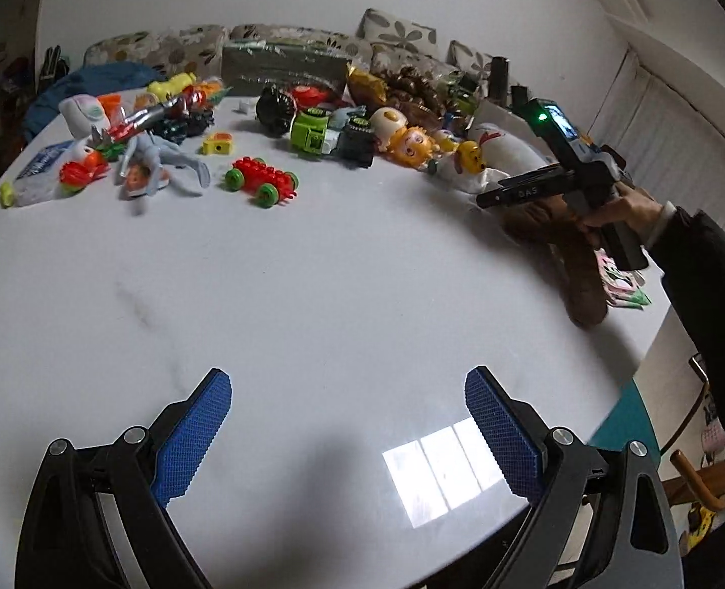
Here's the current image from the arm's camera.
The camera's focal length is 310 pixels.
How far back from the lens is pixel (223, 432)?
13.2 cm

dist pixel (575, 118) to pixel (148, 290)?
403.8 cm

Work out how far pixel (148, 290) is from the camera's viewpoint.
16.6 cm

